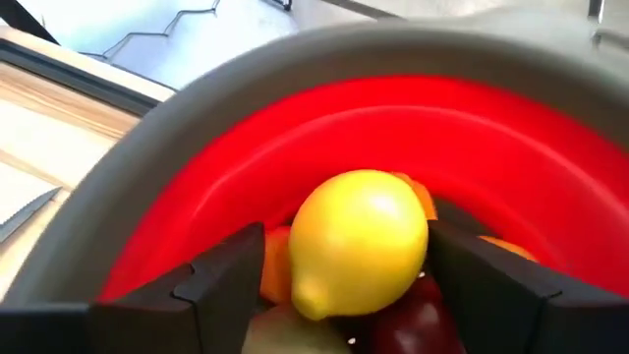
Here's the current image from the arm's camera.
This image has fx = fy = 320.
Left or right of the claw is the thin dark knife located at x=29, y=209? left
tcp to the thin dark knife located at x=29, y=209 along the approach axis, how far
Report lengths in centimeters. approx. 16.1 cm
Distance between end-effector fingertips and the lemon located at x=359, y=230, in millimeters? approx. 6 mm
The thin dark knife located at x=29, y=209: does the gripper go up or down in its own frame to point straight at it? down
